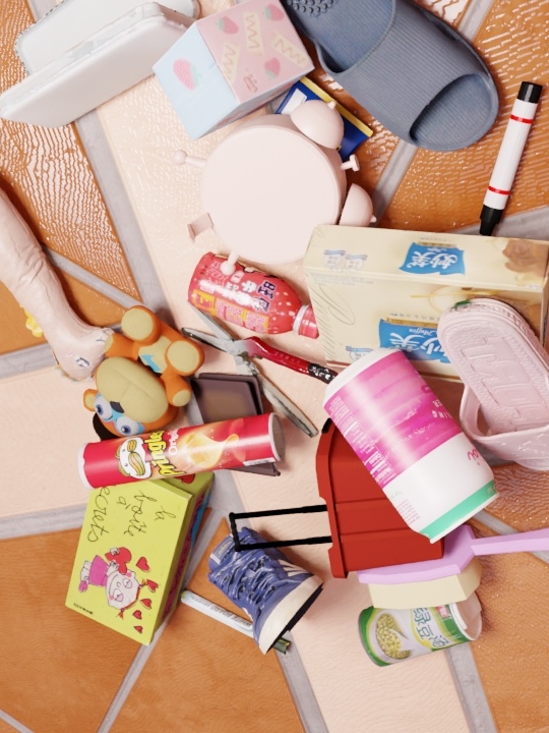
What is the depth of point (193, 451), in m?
0.955
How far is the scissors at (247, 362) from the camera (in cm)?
97.9
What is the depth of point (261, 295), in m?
0.909
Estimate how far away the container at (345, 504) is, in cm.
95.1
